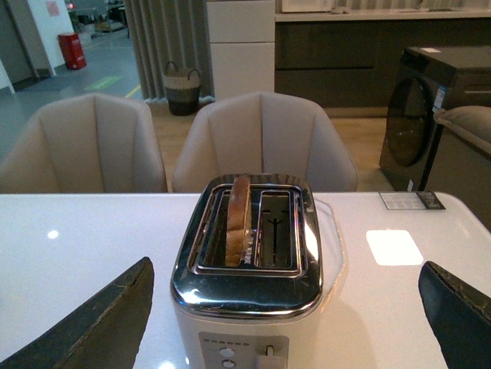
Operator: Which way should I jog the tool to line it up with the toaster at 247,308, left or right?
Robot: left
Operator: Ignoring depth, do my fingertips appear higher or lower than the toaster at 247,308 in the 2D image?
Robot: higher
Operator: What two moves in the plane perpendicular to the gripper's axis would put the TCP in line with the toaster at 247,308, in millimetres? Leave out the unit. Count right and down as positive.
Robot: [-19, 155]
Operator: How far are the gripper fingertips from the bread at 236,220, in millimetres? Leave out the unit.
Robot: 247
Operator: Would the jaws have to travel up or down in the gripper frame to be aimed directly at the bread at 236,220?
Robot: down
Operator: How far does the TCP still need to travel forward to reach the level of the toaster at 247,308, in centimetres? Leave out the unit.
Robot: 12.0
